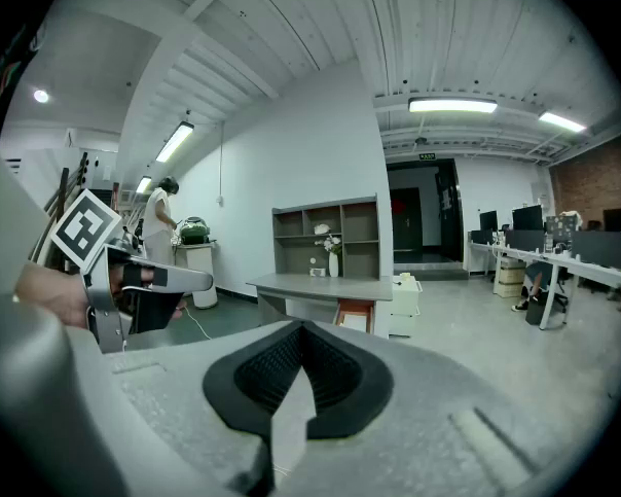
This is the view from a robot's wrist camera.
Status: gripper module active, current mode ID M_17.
Input: If I drew a straight line from the drawer at (x=354, y=317) to the spot at (x=216, y=165), how long would it be, in centimetres?
Output: approximately 247.3 centimeters
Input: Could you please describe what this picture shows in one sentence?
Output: A wide-angle view of an office-like room shows a desk with shelves and a vase of flowers against a pale wall, a person standing on the left, desks with monitors on the right, and gripper parts in the foreground.
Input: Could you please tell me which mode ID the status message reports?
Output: The reported mode ID is M_17.
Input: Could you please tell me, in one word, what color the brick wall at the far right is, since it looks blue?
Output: Brown
Input: Say the depth of the drawer at (x=354, y=317). (in centimetres)
Output: approximately 79.7 centimeters
Input: Quick one: depth of the spot at (x=284, y=276), in centimetres?
Output: approximately 130.1 centimeters
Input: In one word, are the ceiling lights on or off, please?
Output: On
